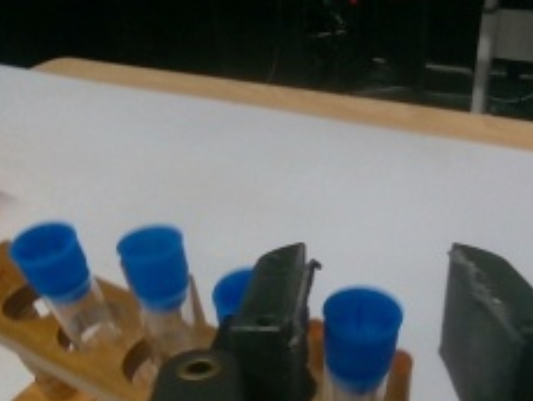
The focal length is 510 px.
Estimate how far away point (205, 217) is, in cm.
35.8
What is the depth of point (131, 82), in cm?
63.4
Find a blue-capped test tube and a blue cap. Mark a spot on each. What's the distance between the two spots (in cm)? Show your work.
Blue-capped test tube: pixel (45, 250), depth ≈ 13.3 cm
Blue cap: pixel (152, 245), depth ≈ 12.8 cm
Offset across the image ≈ 3.0 cm
Depth offset = 13.3 - 12.8 = 0.5 cm
Distance = √(offset across the image² + depth offset²) = √(3.0² + 0.5²) = 3.0 cm
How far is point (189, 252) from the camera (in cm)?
32.8
